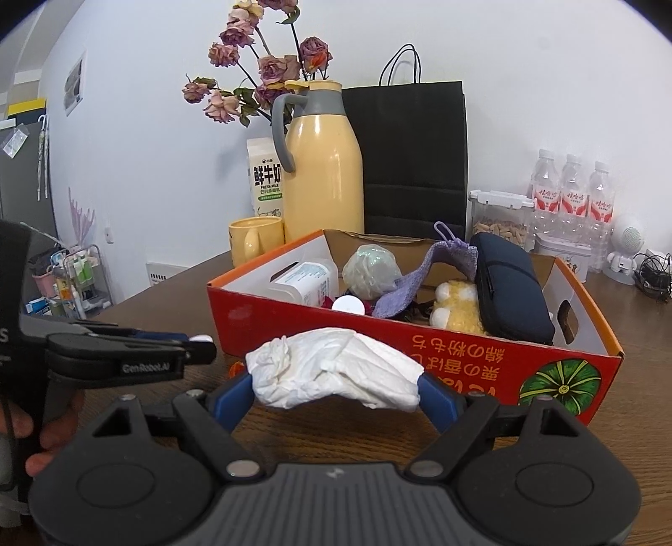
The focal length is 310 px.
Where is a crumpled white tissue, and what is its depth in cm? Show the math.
Location: (336, 370)
Edges: (246, 367), (423, 370)
Size in the image = sqrt((423 - 246)**2 + (370 - 367)**2) = 177 px
Physical size ~ 8.0 cm
Distance = focal length * physical size / size in the image = 310 * 8.0 / 177 = 14.0 cm
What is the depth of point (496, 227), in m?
0.469
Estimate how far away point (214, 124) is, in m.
0.781
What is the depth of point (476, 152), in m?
0.542
